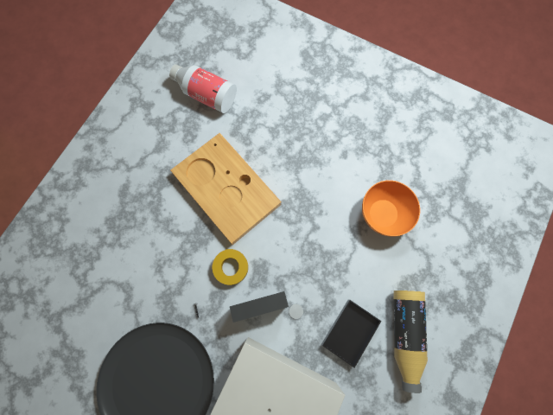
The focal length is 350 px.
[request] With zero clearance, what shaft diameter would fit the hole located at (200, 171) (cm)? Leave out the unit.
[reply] 5.5
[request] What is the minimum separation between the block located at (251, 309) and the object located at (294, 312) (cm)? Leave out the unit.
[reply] 0.5
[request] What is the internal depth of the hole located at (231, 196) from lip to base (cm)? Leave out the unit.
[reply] 0.4
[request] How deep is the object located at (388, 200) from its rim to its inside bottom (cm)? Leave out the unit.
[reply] 4.5
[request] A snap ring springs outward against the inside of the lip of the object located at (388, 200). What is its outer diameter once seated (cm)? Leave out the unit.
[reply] 9.9
